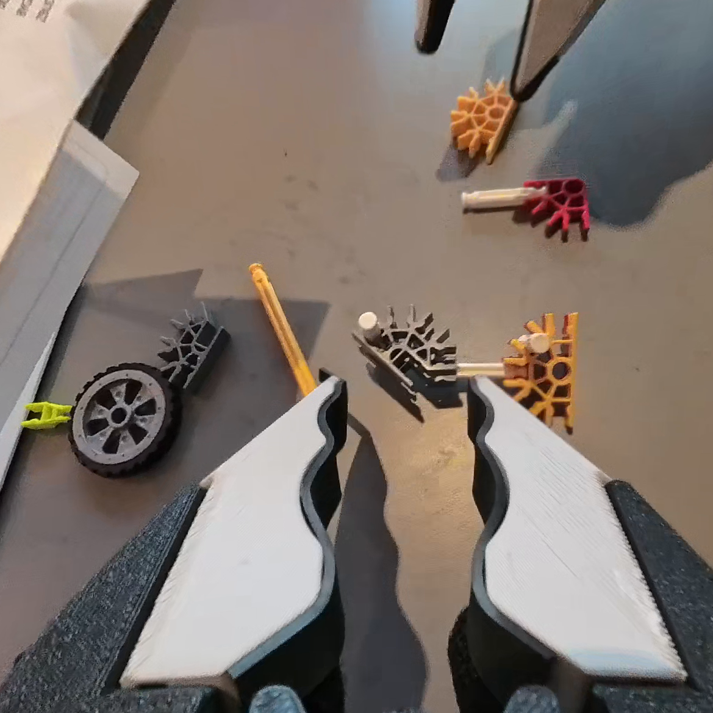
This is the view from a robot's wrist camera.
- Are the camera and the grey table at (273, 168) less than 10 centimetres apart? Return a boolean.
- False
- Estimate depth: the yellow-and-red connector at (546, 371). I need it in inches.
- About 6.4 inches.
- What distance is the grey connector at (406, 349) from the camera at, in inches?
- About 6.5 inches.
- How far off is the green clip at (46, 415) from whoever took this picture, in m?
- About 0.211 metres.
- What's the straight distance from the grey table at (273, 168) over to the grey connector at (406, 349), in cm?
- About 12.4 centimetres.
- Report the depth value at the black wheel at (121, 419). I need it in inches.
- About 8.1 inches.
